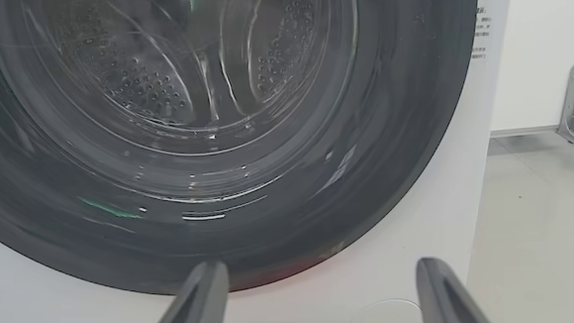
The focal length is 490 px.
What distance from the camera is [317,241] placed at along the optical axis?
470 mm

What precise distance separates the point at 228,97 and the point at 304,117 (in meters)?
0.08

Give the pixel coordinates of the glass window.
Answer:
(165, 9)

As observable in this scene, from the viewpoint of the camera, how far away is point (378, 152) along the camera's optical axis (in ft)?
1.45

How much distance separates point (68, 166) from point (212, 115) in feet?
0.46

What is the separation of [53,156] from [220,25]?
0.619 feet

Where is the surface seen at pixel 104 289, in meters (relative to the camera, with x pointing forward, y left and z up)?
(0.519, 0.197, -0.139)

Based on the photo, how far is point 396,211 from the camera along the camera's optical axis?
0.52m

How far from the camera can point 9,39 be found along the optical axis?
0.42 meters

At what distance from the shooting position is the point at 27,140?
1.419 feet

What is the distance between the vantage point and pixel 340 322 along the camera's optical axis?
59.5 centimetres

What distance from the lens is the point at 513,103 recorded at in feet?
3.86

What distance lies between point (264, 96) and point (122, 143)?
14.1 cm

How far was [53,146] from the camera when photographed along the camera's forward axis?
44.7 centimetres

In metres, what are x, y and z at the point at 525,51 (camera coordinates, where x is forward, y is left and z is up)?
(1.122, -0.554, 0.256)
